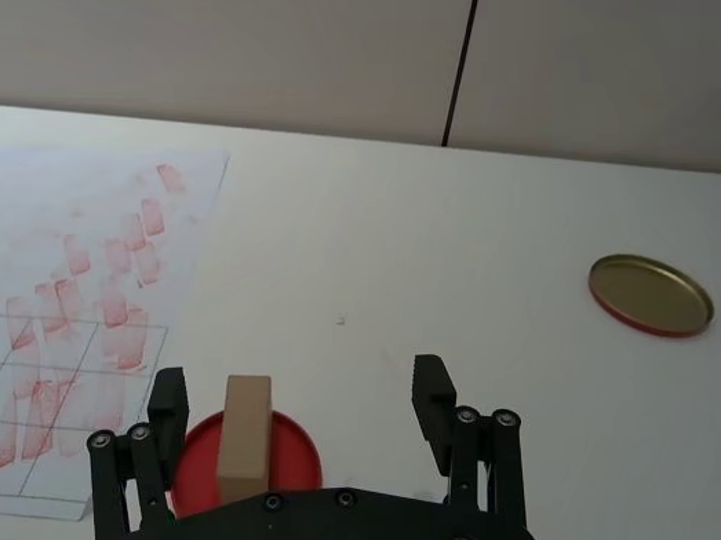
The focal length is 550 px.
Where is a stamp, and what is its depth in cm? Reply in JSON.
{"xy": [247, 438], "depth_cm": 20.7}
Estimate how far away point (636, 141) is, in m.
0.439
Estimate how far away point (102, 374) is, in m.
0.280
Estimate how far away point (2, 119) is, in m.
0.481
